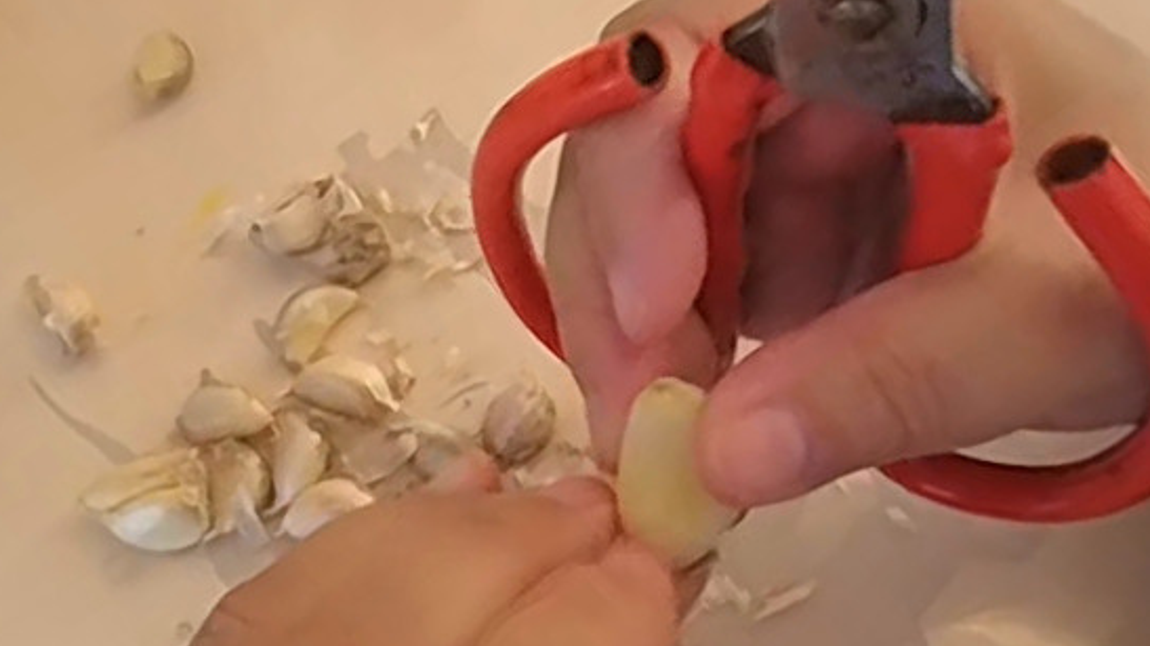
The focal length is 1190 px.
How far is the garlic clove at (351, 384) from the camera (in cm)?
30.0
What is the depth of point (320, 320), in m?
0.30
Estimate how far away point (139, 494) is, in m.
0.28
